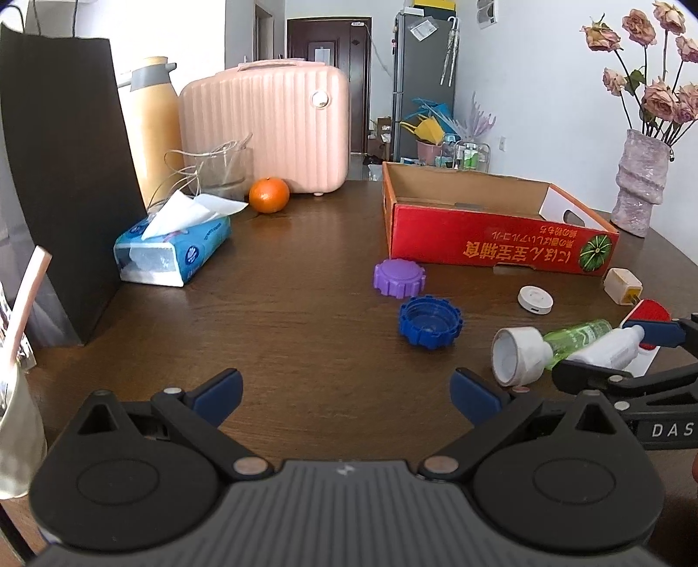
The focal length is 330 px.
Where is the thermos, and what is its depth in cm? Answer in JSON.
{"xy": [153, 127], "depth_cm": 47.8}
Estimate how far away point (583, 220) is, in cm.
41.4
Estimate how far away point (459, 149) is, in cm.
188.1
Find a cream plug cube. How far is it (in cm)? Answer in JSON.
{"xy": [622, 286], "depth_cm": 30.3}
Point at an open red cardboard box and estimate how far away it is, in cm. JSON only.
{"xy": [480, 238], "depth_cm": 35.1}
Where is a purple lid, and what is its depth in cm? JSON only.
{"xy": [399, 278], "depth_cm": 31.9}
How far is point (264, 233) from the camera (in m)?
0.441
